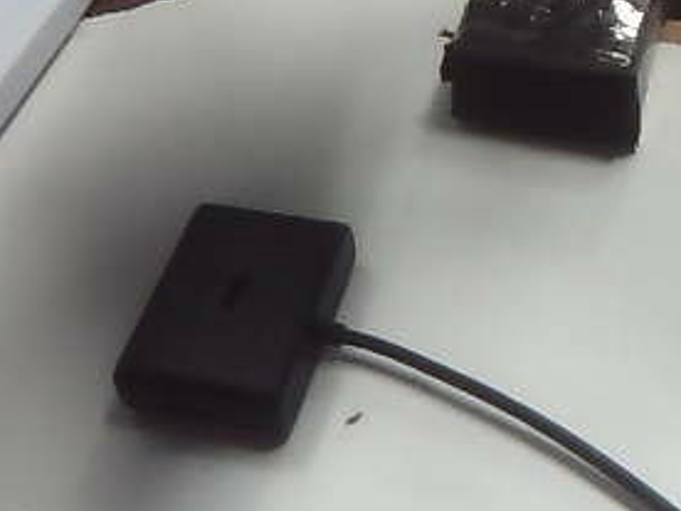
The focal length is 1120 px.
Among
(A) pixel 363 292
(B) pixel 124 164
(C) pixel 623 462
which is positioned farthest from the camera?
(B) pixel 124 164

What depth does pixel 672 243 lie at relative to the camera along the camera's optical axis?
35.0 cm

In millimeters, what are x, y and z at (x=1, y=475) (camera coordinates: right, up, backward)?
(-95, -62, -325)

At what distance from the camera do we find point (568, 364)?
0.325 m

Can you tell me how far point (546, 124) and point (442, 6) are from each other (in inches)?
3.05

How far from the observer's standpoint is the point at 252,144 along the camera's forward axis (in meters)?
0.398

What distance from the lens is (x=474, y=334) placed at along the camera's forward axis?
0.336m

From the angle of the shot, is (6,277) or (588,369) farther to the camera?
(6,277)

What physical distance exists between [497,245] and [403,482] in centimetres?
9.0

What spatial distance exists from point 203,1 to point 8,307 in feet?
0.496

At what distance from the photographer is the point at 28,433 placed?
33.3cm

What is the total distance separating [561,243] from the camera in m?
0.355

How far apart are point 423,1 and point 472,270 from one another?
133 mm

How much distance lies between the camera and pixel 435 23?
429mm

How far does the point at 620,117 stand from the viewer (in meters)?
0.371

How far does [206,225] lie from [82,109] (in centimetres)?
9.3

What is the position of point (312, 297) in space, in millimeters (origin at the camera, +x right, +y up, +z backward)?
(-8, -12, -330)

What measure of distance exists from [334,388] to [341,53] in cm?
14.7

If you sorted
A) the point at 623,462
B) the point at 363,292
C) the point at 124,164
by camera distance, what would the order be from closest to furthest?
the point at 623,462 < the point at 363,292 < the point at 124,164

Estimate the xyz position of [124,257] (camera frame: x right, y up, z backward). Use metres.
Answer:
(-0.068, -0.001, -0.371)

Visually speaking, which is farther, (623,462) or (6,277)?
(6,277)

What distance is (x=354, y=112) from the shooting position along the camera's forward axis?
15.86 inches
